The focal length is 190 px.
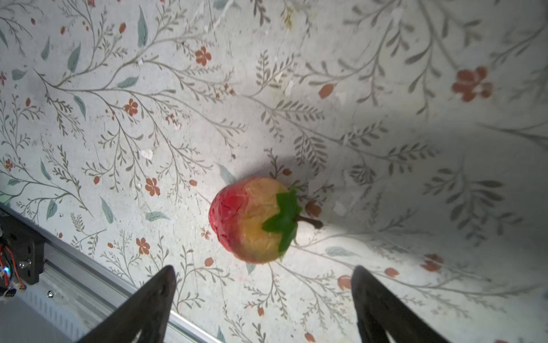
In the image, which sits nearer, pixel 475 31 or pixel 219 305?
pixel 475 31

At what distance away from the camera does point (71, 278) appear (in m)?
0.249

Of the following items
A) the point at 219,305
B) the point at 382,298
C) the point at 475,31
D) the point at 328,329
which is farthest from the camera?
the point at 219,305

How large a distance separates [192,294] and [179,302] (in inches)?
0.84

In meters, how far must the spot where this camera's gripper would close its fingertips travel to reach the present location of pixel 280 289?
0.082

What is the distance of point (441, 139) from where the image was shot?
117 millimetres

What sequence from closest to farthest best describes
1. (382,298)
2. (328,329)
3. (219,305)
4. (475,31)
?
(382,298) → (475,31) → (328,329) → (219,305)

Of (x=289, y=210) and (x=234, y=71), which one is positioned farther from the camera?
(x=234, y=71)

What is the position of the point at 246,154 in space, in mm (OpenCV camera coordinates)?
(-15, -10, 156)

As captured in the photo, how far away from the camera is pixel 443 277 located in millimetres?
125

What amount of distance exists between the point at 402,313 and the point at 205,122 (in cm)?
16.0

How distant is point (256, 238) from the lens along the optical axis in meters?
0.106

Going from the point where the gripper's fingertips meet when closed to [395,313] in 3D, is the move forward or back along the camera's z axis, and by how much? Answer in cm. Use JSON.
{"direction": "back", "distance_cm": 3.0}

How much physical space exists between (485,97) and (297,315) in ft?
0.612

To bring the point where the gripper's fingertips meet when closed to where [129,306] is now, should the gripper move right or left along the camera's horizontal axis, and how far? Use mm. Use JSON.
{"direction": "left", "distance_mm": 47}

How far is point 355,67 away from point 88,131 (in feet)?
0.859

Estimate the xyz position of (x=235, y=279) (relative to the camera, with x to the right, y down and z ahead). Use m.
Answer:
(-0.026, 0.095, 0.173)

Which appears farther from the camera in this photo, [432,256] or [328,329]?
[328,329]

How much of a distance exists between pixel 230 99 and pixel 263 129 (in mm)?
36

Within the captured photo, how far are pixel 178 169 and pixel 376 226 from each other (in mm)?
166

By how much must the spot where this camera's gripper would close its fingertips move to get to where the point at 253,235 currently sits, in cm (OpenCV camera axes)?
(-0.5, -1.5, 1.1)

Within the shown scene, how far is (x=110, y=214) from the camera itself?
0.692 ft

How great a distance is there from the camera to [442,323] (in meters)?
0.128

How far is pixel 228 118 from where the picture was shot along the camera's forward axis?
157 millimetres

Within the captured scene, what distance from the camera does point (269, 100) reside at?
145 millimetres

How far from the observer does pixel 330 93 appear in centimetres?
13.2

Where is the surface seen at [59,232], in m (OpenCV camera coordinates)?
(-0.259, 0.078, 0.243)
